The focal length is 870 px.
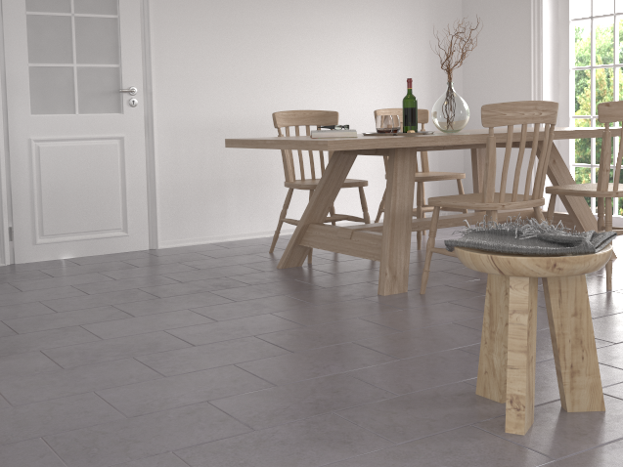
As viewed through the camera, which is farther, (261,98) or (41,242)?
(261,98)

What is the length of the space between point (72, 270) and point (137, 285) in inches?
28.0

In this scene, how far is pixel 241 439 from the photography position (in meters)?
2.35

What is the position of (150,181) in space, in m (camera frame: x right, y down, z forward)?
(-1.07, -0.35, 5.74)

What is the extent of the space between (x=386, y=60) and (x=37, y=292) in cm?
345

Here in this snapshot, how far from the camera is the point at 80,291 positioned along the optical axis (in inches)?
173

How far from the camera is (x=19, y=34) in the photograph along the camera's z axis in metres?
5.17

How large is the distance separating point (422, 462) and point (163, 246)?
3.89 meters

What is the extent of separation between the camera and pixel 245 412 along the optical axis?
255 cm

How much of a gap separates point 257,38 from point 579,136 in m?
2.40

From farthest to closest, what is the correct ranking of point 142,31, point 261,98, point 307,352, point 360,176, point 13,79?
point 360,176, point 261,98, point 142,31, point 13,79, point 307,352

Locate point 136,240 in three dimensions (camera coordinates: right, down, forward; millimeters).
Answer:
(-1157, 48, 5720)

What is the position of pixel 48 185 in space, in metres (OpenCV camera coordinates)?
(-1.64, -0.30, 5.36)

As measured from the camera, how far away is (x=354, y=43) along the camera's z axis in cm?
651

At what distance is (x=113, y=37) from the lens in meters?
5.51

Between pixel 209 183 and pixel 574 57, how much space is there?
2.86 metres

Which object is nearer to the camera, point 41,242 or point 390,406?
point 390,406

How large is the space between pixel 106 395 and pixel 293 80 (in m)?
3.90

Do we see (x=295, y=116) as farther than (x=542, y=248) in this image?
Yes

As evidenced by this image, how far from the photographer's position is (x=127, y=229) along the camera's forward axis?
5.67 metres

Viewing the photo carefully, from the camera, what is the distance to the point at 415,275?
4.63 m

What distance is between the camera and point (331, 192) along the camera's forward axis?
4891 millimetres

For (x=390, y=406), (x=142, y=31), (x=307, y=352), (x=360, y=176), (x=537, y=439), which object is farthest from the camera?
(x=360, y=176)
